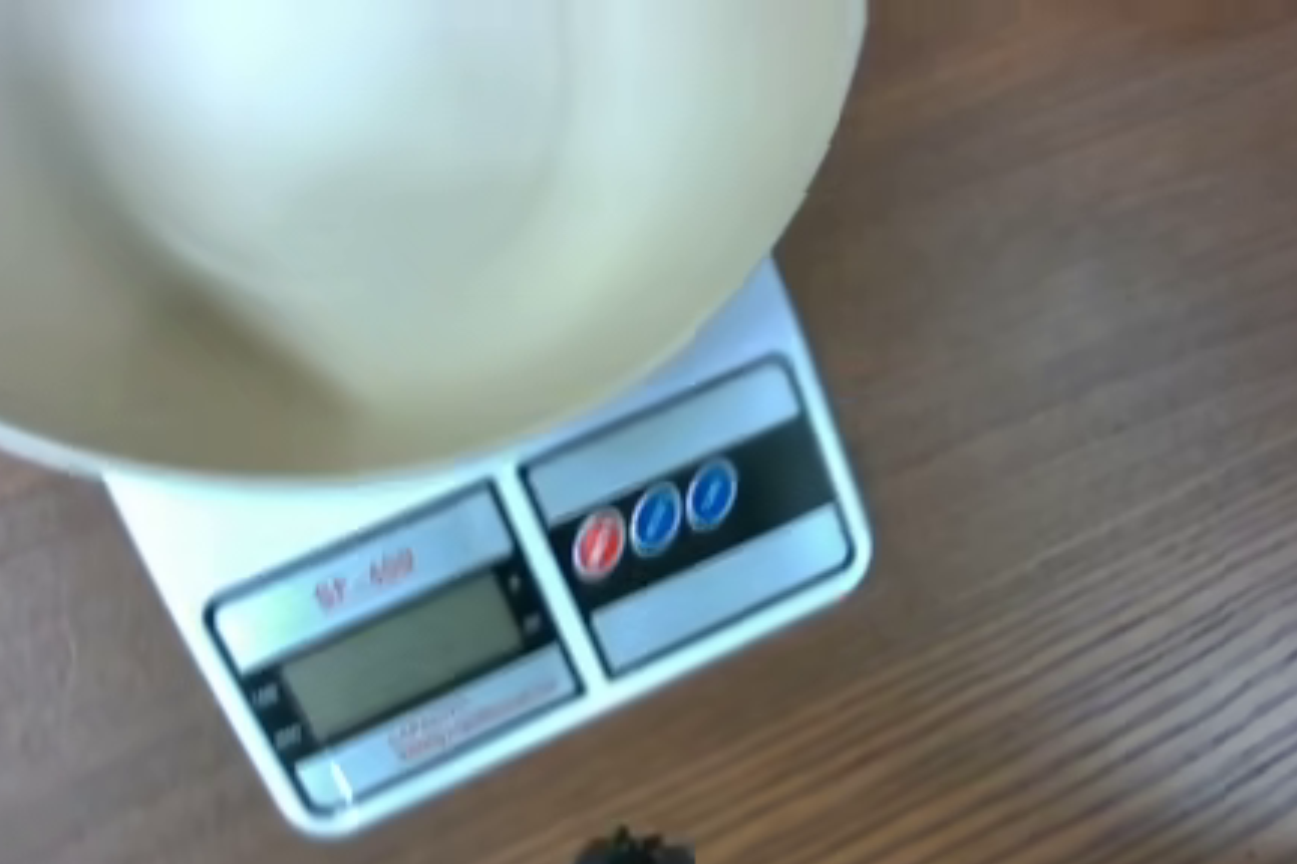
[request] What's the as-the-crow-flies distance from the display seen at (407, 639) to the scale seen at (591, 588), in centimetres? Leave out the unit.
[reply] 4.2
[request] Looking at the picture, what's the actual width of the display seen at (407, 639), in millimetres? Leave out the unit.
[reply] 20
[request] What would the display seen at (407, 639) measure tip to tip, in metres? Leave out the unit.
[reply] 0.049
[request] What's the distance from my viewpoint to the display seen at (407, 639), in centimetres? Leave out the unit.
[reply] 21.5
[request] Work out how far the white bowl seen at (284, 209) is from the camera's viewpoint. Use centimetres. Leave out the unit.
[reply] 18.8
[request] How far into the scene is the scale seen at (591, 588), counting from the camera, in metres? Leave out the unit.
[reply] 0.223
